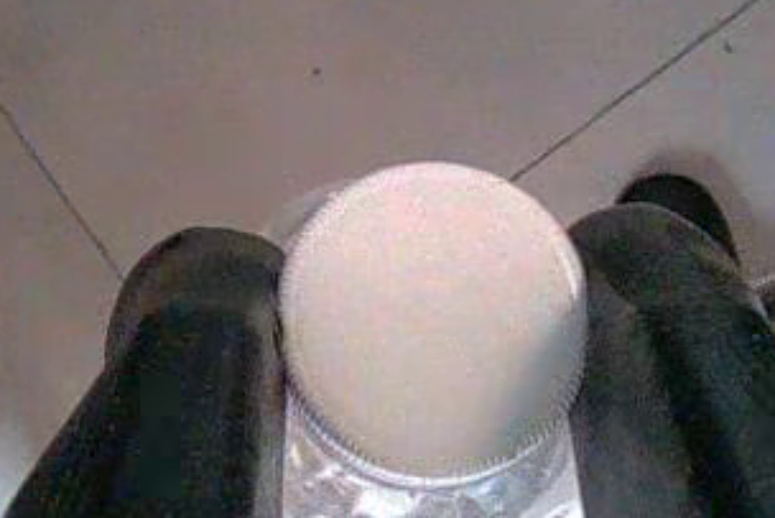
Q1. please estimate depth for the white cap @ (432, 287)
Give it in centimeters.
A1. About 8.9cm.

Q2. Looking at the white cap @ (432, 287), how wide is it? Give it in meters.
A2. About 0.026m.

